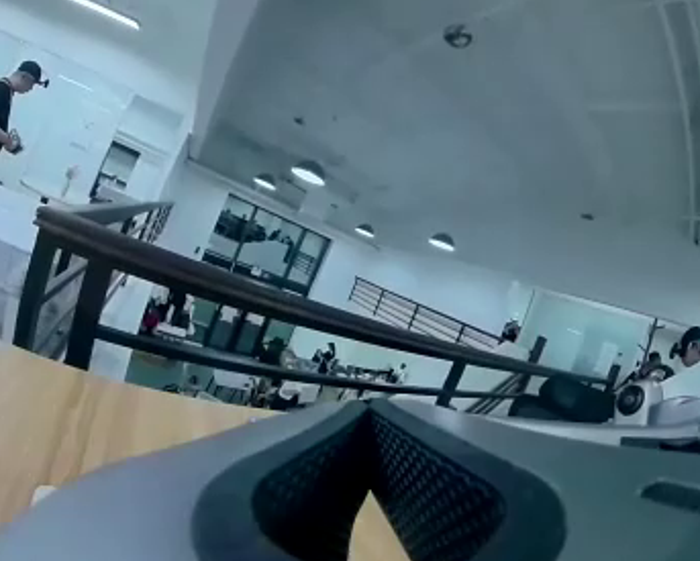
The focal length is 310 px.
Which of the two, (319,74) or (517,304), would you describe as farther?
(517,304)

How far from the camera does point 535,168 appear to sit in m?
3.495

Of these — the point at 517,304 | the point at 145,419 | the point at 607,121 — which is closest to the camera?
the point at 145,419

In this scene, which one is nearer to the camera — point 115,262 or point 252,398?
point 115,262

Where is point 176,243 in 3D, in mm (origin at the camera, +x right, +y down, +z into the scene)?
(-3514, -704, 5777)

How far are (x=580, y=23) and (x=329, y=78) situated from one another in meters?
2.676

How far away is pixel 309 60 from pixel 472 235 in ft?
13.873

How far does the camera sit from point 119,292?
229.0 centimetres

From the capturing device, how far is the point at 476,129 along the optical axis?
3.250 metres

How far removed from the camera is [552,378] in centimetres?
117.5

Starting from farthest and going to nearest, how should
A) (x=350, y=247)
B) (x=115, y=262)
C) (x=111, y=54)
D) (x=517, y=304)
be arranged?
(x=350, y=247), (x=517, y=304), (x=111, y=54), (x=115, y=262)

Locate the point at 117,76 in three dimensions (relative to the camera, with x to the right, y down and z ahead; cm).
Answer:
(-332.3, -281.2, 323.4)

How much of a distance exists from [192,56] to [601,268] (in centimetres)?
701.0

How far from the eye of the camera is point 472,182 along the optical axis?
4.408 meters

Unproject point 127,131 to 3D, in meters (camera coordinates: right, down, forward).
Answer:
(-3.283, -2.125, 3.674)

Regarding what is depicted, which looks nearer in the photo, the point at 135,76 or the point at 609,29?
the point at 609,29

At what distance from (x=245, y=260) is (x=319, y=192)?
2168 mm

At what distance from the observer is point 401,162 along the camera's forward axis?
4522 mm

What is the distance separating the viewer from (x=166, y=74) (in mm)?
3614

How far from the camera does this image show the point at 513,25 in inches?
69.64

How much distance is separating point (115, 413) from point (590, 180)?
15.379ft

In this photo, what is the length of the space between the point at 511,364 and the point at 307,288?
5.783 metres

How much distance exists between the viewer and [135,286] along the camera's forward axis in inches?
104.42
